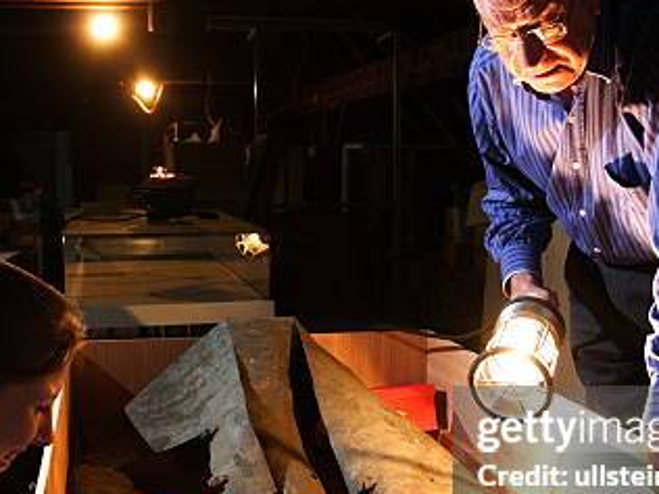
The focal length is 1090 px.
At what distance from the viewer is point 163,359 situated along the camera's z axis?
346 cm

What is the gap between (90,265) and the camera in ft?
17.7

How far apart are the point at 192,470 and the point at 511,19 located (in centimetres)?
163

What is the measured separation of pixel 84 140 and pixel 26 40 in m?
6.38

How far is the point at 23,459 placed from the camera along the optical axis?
507 centimetres

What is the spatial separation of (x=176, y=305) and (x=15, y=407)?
109 inches

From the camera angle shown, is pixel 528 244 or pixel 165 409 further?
pixel 165 409

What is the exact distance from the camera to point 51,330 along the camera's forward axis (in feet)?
4.41

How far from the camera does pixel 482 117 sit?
8.21ft

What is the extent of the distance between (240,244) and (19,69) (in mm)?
7092

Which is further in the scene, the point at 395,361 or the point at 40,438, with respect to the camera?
the point at 395,361

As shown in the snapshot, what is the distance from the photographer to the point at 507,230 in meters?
2.58

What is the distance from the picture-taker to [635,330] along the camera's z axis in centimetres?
248

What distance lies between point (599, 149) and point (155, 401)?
153 cm

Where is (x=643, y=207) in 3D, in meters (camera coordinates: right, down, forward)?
(0.62, -0.08, 2.17)

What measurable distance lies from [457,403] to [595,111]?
1.37 metres

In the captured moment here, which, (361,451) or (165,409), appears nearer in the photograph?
(361,451)

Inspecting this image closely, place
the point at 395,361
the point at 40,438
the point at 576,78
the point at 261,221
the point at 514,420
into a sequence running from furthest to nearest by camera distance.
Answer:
1. the point at 261,221
2. the point at 395,361
3. the point at 514,420
4. the point at 576,78
5. the point at 40,438

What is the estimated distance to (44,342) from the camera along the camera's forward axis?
1331mm

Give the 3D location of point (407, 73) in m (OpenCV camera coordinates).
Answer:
(0.58, -1.27, 8.14)

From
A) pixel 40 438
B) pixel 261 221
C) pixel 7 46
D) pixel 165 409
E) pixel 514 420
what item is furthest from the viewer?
pixel 7 46

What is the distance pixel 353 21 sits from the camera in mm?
6107

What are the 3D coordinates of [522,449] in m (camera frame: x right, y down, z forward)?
(0.47, 0.49, 2.61)
